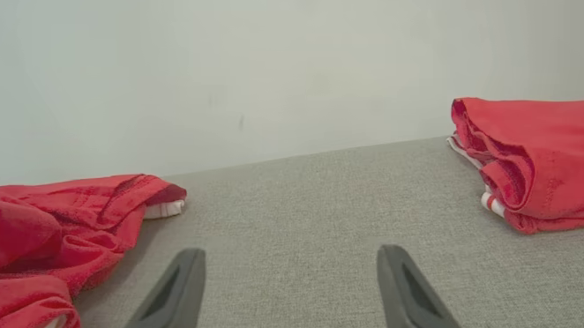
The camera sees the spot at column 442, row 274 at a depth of 23.0 centimeters.
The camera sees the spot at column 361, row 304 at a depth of 21.9 centimeters.
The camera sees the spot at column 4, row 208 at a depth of 22.5 centimeters.
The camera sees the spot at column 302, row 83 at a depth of 57.9 centimeters.
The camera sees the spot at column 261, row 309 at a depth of 22.9 centimeters.
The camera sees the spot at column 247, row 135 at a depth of 60.9 centimeters.
